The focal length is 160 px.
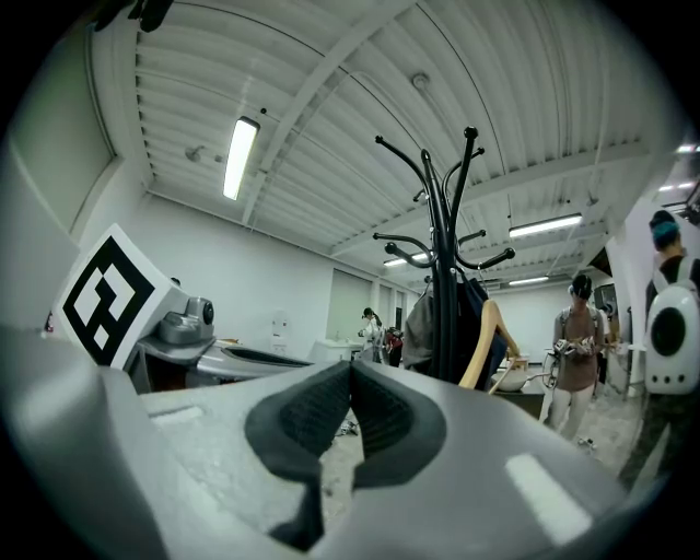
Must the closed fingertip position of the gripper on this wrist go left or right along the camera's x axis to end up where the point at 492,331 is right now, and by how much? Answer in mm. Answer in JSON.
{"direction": "right", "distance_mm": 237}

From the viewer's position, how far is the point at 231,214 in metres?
2.470

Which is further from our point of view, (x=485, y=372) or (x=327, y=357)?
(x=327, y=357)

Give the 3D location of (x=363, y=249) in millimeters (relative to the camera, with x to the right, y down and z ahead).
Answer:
(269, -627, 3478)

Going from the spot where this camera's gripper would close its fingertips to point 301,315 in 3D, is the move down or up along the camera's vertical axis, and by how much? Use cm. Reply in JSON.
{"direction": "down", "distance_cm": 68.8}

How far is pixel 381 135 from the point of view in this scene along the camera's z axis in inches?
52.53

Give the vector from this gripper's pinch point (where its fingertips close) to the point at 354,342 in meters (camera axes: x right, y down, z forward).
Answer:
(0.097, 1.430, 3.601)

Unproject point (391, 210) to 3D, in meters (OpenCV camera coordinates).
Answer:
(0.626, -1.079, 2.445)

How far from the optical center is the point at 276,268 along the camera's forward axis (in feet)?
10.200

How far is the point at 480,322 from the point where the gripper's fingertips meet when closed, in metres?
0.275

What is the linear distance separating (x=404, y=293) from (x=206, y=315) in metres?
4.883

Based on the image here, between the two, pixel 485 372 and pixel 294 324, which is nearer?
pixel 485 372

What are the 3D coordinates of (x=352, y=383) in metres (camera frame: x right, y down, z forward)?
(0.001, 0.071, 0.102)

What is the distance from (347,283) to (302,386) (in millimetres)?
4038

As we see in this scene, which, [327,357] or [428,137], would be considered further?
[327,357]

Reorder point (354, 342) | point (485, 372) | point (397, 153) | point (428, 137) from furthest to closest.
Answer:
point (354, 342), point (428, 137), point (397, 153), point (485, 372)

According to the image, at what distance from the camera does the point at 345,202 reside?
2393 mm

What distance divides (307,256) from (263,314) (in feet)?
5.057

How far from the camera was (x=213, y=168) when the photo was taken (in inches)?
64.20

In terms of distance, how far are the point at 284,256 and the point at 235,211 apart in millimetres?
1281

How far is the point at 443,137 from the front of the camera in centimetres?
121.7

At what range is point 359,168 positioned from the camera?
1.782 metres

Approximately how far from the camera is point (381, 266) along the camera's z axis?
4149 millimetres

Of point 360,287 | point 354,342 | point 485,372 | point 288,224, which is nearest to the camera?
point 485,372

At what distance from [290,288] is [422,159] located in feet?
10.484

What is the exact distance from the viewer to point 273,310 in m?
2.946

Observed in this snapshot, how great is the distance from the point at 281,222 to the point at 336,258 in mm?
1419
